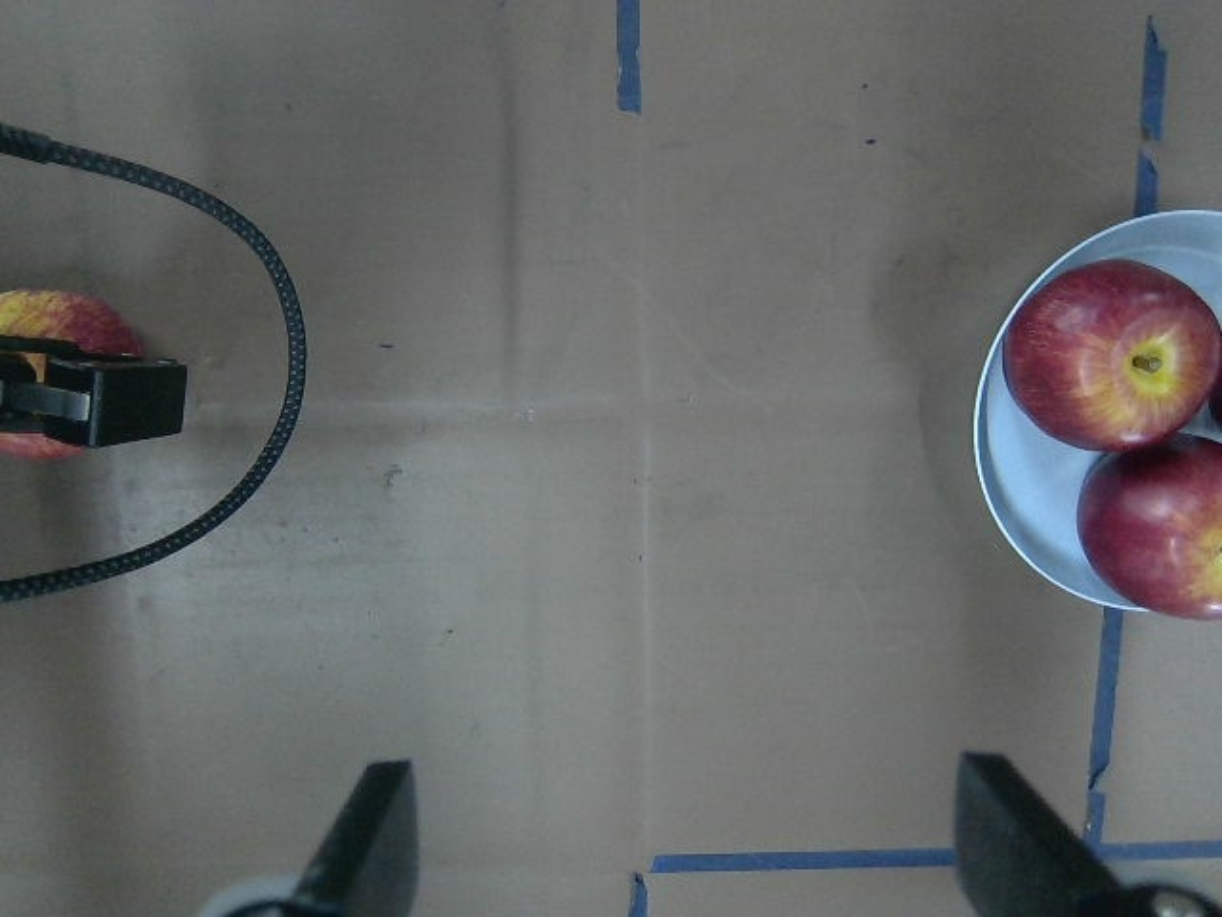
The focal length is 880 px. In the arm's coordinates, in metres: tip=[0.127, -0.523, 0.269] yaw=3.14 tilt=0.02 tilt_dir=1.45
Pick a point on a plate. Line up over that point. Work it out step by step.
Plate: at (1028, 469)
Spot straight below the gripper: (643, 519)
Error right in the image ≈ 0.180 m
Error up in the image ≈ 0.022 m
Image right, in the arm's axes = (cos(yaw), sin(yaw)) = (cos(3.14), sin(3.14)) = (-1.000, 0.002)
Image up, in the arm's axes = (-sin(yaw), cos(yaw)) = (-0.002, -1.000)
Move = error right × image right + error up × image up = 0.180 × (-1.000, 0.002) + 0.022 × (-0.002, -1.000) = (-0.180, -0.022) m
Target = tip + move = (0.127, -0.523) + (-0.180, -0.022) = (-0.053, -0.545) m
Distance to move = √((-0.180)² + (-0.022)²) = 0.181 m
Lined up to begin with (within 0.02 m)? 0.181 ≥ 0.02, so no
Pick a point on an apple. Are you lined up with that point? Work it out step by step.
Apple: at (1114, 348)
Spot straight below the gripper: (643, 519)
Error right in the image ≈ 0.182 m
Error up in the image ≈ 0.077 m
Image right, in the arm's axes = (cos(yaw), sin(yaw)) = (cos(3.14), sin(3.14)) = (-1.000, 0.002)
Image up, in the arm's axes = (-sin(yaw), cos(yaw)) = (-0.002, -1.000)
Move = error right × image right + error up × image up = 0.182 × (-1.000, 0.002) + 0.077 × (-0.002, -1.000) = (-0.182, -0.077) m
Target = tip + move = (0.127, -0.523) + (-0.182, -0.077) = (-0.055, -0.600) m
Distance to move = √((-0.182)² + (-0.077)²) = 0.198 m
Lined up (within 0.02 m)? 0.198 ≥ 0.02, so no
